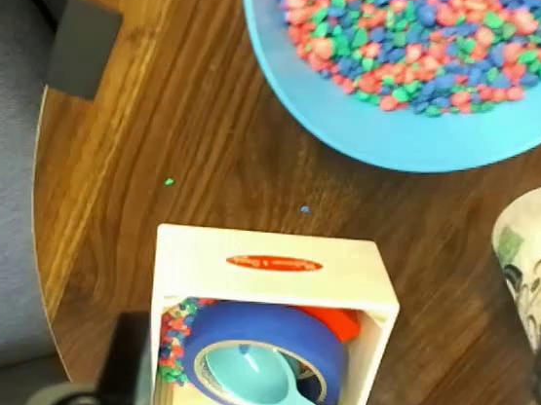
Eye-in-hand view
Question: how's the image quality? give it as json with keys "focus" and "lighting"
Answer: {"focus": "a bit soft, with blur near the bottom left", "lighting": "fairly even and bright enough to see"}

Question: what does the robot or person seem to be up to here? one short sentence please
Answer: it looks like small colorful pieces are being moved between a bowl and a box, probably by scooping.

Question: What distance separates the blue tape roll at (204,337) from the camera?
Answer: 41.2 cm.

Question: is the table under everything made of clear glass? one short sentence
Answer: no, the table has a brown wood-grain surface rather than clear glass.

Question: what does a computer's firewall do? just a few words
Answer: filters network traffic

